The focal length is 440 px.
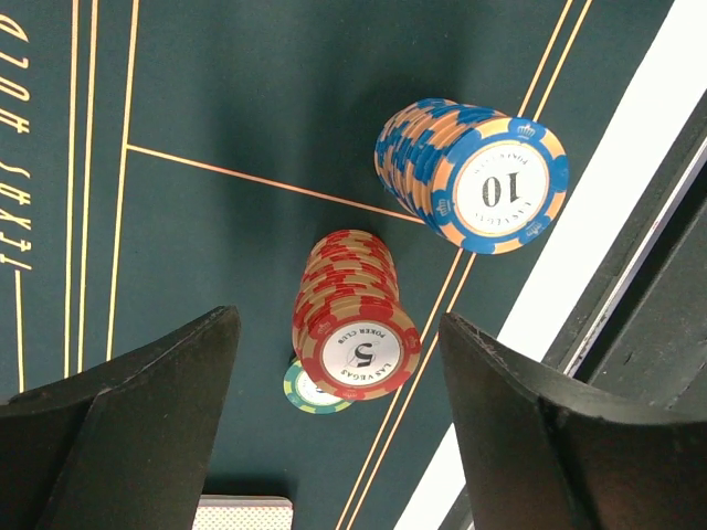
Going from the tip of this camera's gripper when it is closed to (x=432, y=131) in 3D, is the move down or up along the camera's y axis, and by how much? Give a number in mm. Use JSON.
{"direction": "up", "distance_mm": 57}

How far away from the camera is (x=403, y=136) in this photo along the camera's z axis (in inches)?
5.72

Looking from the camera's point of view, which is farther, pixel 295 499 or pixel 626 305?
pixel 295 499

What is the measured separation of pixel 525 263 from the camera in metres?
0.213

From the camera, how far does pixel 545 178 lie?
0.122 m

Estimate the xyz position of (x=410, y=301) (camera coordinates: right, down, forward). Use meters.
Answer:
(0.029, 0.016, 0.216)

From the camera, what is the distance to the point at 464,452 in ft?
0.384

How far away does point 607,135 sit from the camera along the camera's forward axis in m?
0.188

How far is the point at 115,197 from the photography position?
0.585 ft

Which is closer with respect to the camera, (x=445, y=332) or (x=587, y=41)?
(x=445, y=332)

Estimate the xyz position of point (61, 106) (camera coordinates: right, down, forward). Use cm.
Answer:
(-10.9, -6.1, 16.1)

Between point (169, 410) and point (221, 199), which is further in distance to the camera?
point (221, 199)

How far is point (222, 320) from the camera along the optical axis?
0.441 ft

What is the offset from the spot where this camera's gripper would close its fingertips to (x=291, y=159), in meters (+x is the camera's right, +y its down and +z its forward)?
(-0.020, -0.063, 0.029)

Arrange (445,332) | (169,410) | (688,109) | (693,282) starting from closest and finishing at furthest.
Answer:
(169,410)
(445,332)
(688,109)
(693,282)

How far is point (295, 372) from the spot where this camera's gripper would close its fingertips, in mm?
74

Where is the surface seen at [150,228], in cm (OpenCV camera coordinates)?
(-8.6, -1.8, 18.6)

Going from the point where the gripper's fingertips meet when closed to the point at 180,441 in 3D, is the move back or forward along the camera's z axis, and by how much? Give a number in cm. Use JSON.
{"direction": "back", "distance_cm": 4.5}

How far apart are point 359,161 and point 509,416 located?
12.6cm

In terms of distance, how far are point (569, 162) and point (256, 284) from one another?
5.97 inches

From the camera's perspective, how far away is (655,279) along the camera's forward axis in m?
0.229

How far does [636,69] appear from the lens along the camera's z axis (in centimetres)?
17.7

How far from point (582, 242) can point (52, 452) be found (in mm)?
221

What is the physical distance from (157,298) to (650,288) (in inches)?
9.96

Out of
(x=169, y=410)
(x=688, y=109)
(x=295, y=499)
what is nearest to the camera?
(x=169, y=410)

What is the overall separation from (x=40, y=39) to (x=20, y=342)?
0.137 m

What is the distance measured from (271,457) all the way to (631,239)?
23.1 cm
